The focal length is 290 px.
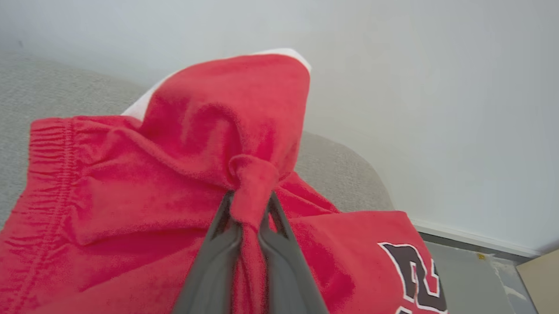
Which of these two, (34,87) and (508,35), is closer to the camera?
(34,87)

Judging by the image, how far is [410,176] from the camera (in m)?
0.56

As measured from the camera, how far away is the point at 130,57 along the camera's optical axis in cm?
40.5

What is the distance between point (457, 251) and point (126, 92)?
2.990 feet

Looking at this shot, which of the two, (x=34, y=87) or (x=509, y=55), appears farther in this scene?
(x=509, y=55)

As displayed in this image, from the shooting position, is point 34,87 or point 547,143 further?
point 547,143

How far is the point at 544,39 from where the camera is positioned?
39.3cm

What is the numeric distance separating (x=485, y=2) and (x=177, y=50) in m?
0.39

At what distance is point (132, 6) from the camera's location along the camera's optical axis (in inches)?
14.29

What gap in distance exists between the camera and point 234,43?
1.295ft

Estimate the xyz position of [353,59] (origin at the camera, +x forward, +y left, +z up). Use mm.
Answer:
(411, -99, 132)

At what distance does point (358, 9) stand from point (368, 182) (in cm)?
21.1

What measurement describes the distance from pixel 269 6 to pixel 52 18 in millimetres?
285

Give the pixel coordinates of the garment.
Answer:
(119, 207)

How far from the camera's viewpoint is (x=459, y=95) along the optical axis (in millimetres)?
448

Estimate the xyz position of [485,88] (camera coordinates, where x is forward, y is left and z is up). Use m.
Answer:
(0.439, -0.297, 0.098)

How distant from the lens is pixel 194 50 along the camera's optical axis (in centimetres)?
40.1

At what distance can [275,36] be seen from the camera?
391mm
